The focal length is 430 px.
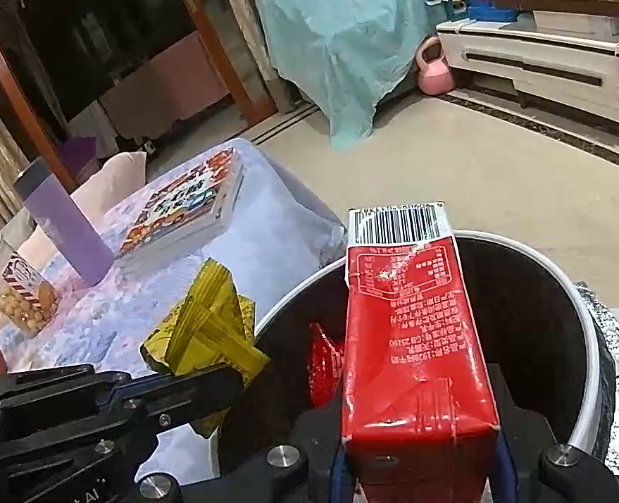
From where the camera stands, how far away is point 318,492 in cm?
7.2

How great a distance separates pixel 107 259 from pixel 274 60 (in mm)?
2080

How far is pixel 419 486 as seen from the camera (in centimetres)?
8.6

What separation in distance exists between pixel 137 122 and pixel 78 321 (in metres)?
3.582

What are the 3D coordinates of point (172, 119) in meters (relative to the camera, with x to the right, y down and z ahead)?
(-1.285, -1.162, 3.667)

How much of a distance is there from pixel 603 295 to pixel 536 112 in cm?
87.4

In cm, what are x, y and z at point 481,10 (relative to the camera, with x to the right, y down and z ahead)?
(60.0, -93.3, 137.9)

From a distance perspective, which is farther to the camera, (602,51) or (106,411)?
(602,51)

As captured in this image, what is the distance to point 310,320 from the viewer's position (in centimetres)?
27.7

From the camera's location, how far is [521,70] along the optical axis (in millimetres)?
1240

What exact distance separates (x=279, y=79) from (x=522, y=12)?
1632 millimetres

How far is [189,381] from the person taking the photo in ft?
0.519

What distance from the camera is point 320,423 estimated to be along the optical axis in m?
0.090

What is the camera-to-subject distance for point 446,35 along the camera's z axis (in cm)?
159.0

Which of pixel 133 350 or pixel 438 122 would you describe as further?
pixel 438 122

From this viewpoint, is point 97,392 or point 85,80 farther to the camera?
point 85,80

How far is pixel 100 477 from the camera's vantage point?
10.3 centimetres

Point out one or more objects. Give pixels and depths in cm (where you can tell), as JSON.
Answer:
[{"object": "purple bottle", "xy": [60, 222], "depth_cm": 53.2}, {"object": "red wrapper", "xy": [323, 361], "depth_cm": 26.0}, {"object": "snack jar", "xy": [25, 282]}]
